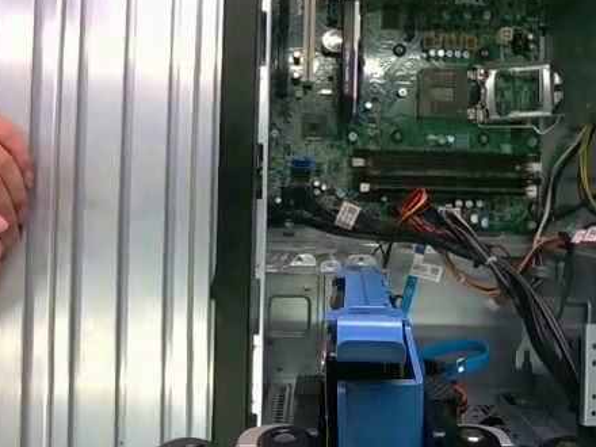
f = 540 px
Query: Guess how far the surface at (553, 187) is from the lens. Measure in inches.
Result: 17.7
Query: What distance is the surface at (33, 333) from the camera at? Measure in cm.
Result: 48.1
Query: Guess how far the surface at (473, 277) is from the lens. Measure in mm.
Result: 465
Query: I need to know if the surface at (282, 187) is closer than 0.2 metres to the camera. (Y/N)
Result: N
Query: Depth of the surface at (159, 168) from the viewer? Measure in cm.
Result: 47.5
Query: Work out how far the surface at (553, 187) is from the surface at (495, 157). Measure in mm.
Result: 59
